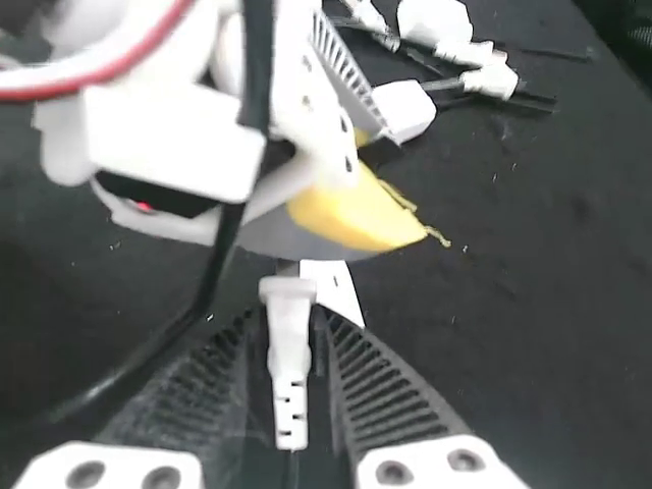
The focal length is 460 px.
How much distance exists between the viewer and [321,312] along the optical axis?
11.9cm

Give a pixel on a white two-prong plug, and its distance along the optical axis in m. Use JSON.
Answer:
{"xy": [290, 368], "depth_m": 0.115}

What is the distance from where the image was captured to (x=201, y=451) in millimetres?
77

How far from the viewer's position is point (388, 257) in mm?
245

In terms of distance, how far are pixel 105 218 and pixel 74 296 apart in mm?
37

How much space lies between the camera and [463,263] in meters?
0.26

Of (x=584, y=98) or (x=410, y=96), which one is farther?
(x=584, y=98)

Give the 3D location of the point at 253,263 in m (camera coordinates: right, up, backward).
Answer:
(-0.032, -0.012, -0.222)

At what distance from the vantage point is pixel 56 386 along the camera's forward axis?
0.598 ft

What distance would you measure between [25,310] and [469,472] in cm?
18.4

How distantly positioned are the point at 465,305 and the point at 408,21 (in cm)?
18.3

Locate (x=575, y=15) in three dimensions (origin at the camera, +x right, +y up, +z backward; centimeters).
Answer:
(20.8, 18.1, -37.8)

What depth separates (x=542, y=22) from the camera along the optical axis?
0.36 m

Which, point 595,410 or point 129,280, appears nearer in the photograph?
point 129,280

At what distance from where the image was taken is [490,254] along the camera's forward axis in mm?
267

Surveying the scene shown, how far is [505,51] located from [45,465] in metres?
0.36

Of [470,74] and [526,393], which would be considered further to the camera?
[470,74]

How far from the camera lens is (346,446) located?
7.7 centimetres

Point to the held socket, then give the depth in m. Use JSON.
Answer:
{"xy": [289, 341], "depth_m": 0.115}
